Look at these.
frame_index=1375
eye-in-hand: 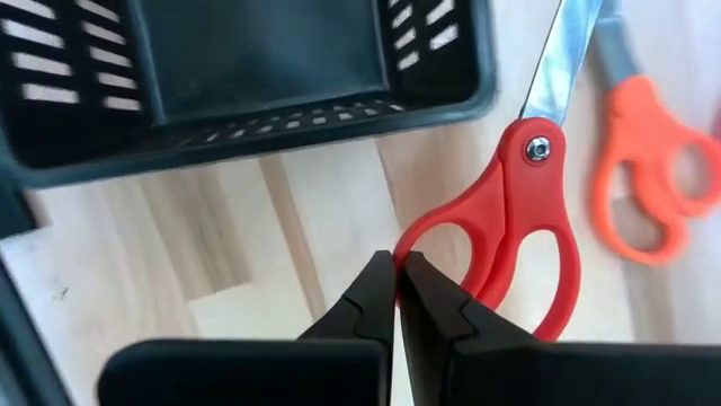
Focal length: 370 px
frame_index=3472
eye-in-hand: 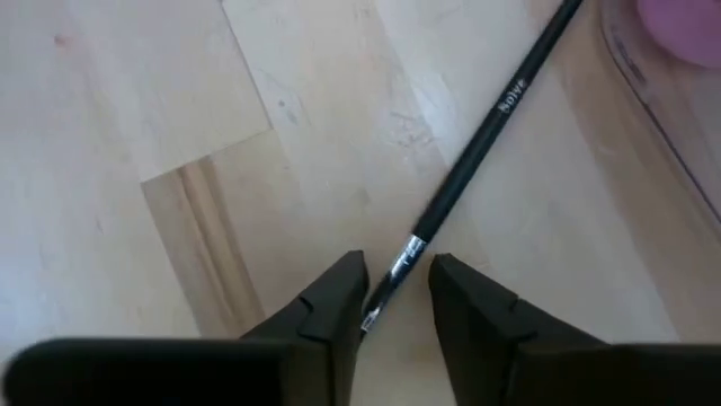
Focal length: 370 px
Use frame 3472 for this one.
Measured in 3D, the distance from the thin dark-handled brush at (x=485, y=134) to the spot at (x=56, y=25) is 11.9 cm.
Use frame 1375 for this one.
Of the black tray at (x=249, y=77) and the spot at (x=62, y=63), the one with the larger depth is the black tray at (x=249, y=77).
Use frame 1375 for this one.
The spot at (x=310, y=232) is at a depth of 13.9 cm.
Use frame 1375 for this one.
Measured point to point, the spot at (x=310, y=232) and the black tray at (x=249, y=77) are 5.9 cm apart.
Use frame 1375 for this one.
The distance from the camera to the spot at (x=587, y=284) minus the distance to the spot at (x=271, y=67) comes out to 2.8 cm.
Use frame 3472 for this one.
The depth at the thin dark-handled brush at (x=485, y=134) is 9.9 cm.
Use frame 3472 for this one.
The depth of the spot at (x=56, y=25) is 9.7 cm.
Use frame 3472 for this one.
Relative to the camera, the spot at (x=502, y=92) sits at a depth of 10.0 cm.
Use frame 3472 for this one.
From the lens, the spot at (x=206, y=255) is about 9.6 cm away.
